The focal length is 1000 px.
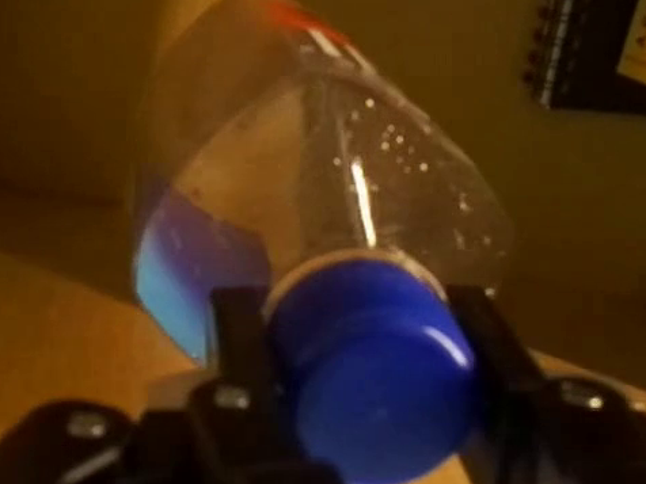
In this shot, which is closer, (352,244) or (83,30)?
(352,244)

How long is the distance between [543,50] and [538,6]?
1.7 centimetres

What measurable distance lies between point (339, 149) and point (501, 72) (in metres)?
0.216

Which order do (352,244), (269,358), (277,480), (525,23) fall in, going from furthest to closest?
1. (525,23)
2. (352,244)
3. (269,358)
4. (277,480)

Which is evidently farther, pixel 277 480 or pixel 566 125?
pixel 566 125

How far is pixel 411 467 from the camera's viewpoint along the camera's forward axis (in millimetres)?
154

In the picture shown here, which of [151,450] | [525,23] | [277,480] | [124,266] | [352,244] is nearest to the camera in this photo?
[277,480]

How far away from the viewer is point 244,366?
0.454 feet

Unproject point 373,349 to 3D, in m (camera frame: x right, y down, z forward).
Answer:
(0.007, 0.015, 0.145)

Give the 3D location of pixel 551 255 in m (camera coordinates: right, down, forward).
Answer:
(0.091, 0.006, 0.420)

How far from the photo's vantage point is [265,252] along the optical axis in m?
0.184

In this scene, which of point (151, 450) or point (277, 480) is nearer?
point (277, 480)

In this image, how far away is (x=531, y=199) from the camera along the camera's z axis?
1.348ft

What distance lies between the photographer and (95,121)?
0.373 meters

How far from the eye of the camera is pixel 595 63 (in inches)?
15.19

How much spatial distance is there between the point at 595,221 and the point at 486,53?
8.4 cm

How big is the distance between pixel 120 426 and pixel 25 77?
0.899 ft

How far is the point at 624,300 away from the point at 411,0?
153 millimetres

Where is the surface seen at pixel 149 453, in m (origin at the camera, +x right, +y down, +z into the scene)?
(-0.022, 0.026, 0.122)

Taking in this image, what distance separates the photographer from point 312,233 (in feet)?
0.598

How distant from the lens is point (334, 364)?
0.474 feet

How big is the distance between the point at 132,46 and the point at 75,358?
145 millimetres

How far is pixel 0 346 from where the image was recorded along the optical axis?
261 mm
